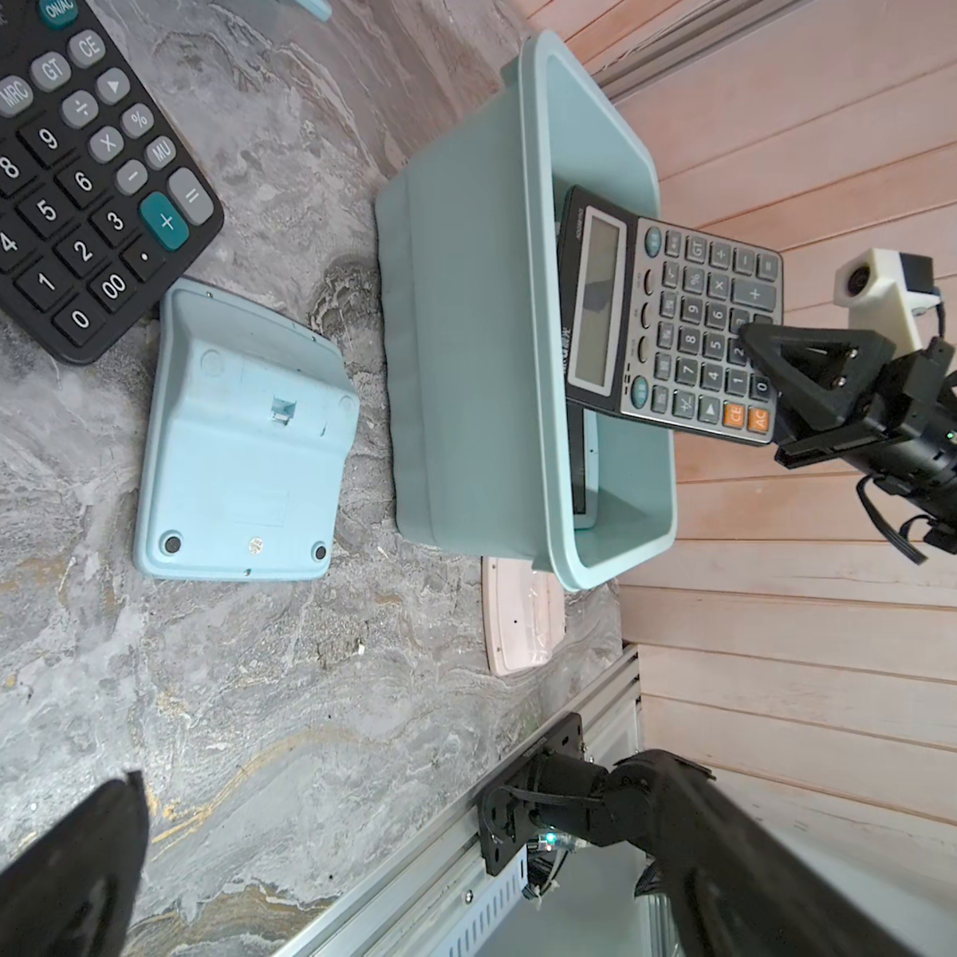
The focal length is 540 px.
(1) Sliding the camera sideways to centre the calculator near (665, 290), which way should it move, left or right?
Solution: right
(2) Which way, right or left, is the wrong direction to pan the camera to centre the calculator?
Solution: left
